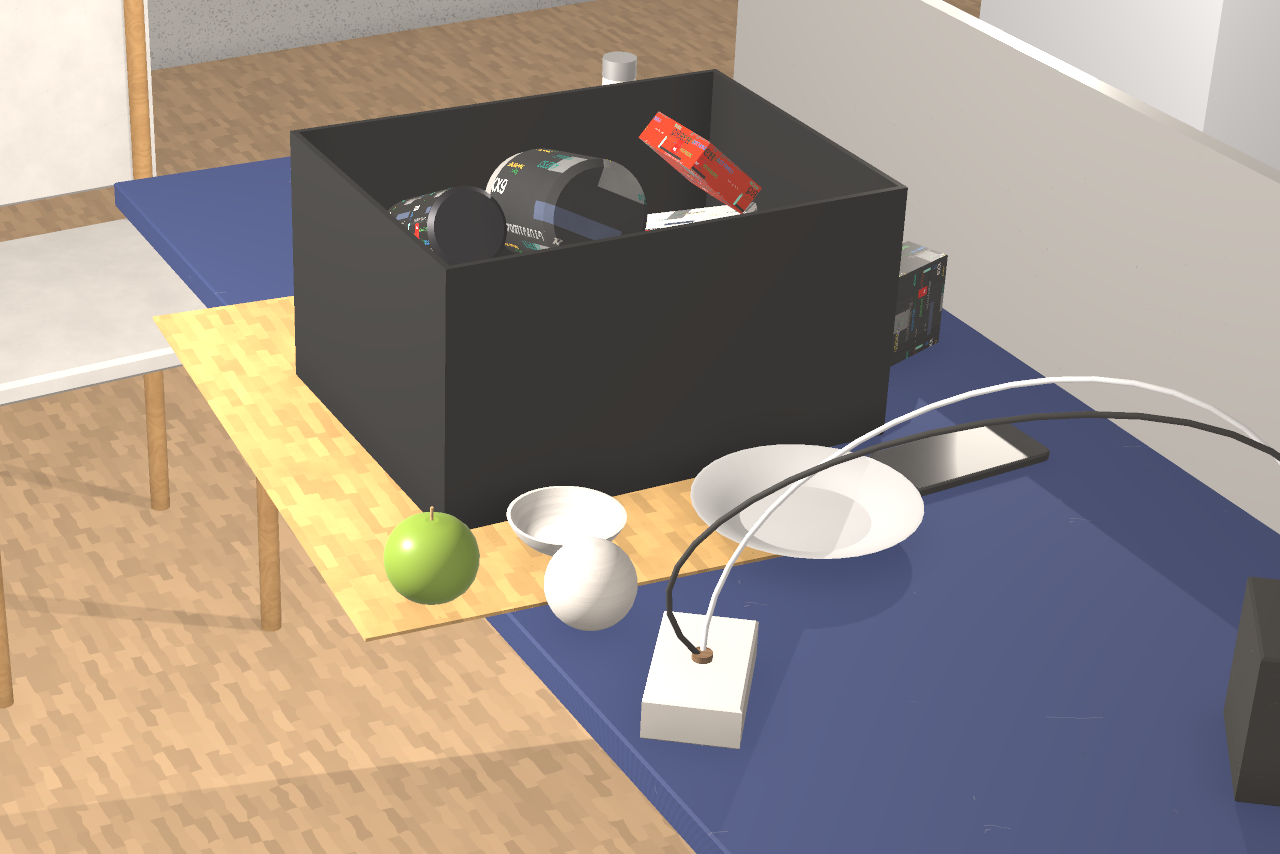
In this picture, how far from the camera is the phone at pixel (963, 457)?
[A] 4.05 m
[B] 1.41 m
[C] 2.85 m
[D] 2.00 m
D
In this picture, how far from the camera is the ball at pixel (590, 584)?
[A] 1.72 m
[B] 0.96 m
A
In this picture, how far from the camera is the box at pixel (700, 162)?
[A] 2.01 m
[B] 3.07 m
A
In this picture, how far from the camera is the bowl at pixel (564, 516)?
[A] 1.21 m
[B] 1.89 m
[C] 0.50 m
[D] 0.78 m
B
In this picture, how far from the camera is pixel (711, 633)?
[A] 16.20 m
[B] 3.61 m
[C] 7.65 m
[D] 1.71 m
D
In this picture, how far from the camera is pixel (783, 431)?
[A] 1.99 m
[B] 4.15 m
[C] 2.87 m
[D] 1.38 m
A
